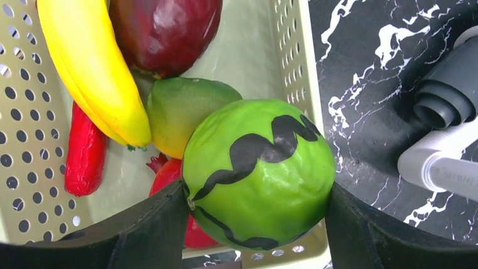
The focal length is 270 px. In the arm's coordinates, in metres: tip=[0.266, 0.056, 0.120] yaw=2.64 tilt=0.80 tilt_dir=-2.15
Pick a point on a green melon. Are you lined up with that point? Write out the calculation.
Green melon: pixel (251, 156)
Spot straight below the gripper: (257, 185)
Offset right in the picture: about -0.005 m
Offset up in the picture: about 0.019 m
Picture right, in the arm's axes = (cos(yaw), sin(yaw)) = (cos(2.64), sin(2.64)) = (-0.877, 0.481)
Picture up, in the arm's axes = (-sin(yaw), cos(yaw)) = (-0.481, -0.877)
Move = offset right * picture right + offset up * picture up = -0.005 * (-0.877, 0.481) + 0.019 * (-0.481, -0.877) = (-0.005, -0.019) m
Target = tip + move = (0.266, 0.056) + (-0.005, -0.019) = (0.261, 0.037) m
Length of the move = sqrt((-0.005)^2 + (-0.019)^2) = 0.01965 m
Lined up (within 0.02 m)? 0.01965 < 0.02, so yes
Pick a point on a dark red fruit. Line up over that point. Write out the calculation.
Dark red fruit: pixel (166, 28)
Spot straight below the gripper: (257, 185)
Offset right in the picture: about -0.055 m
Offset up in the picture: about 0.094 m
Picture right, in the arm's axes = (cos(yaw), sin(yaw)) = (cos(2.64), sin(2.64)) = (-0.877, 0.481)
Picture up, in the arm's axes = (-sin(yaw), cos(yaw)) = (-0.481, -0.877)
Move = offset right * picture right + offset up * picture up = -0.055 * (-0.877, 0.481) + 0.094 * (-0.481, -0.877) = (0.003, -0.109) m
Target = tip + move = (0.266, 0.056) + (0.003, -0.109) = (0.269, -0.053) m
Length of the move = sqrt(0.003^2 + (-0.109)^2) = 0.109 m
Already lined up (within 0.02 m)? 0.109 >= 0.02, so no
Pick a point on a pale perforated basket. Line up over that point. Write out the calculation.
Pale perforated basket: pixel (295, 75)
Spot straight below the gripper: (257, 185)
Offset right in the picture: about 0.031 m
Offset up in the picture: about 0.071 m
Picture right, in the arm's axes = (cos(yaw), sin(yaw)) = (cos(2.64), sin(2.64)) = (-0.877, 0.481)
Picture up, in the arm's axes = (-sin(yaw), cos(yaw)) = (-0.481, -0.877)
Move = offset right * picture right + offset up * picture up = 0.031 * (-0.877, 0.481) + 0.071 * (-0.481, -0.877) = (-0.061, -0.047) m
Target = tip + move = (0.266, 0.056) + (-0.061, -0.047) = (0.205, 0.009) m
Length of the move = sqrt((-0.061)^2 + (-0.047)^2) = 0.077 m
Already lined up (within 0.02 m)? 0.077 >= 0.02, so no
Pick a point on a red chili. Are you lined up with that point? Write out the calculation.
Red chili: pixel (85, 156)
Spot straight below the gripper: (257, 185)
Offset right in the picture: about -0.130 m
Offset up in the picture: about 0.011 m
Picture right, in the arm's axes = (cos(yaw), sin(yaw)) = (cos(2.64), sin(2.64)) = (-0.877, 0.481)
Picture up, in the arm's axes = (-sin(yaw), cos(yaw)) = (-0.481, -0.877)
Move = offset right * picture right + offset up * picture up = -0.130 * (-0.877, 0.481) + 0.011 * (-0.481, -0.877) = (0.109, -0.072) m
Target = tip + move = (0.266, 0.056) + (0.109, -0.072) = (0.375, -0.016) m
Length of the move = sqrt(0.109^2 + (-0.072)^2) = 0.131 m
Lined up (within 0.02 m)? 0.131 >= 0.02, so no
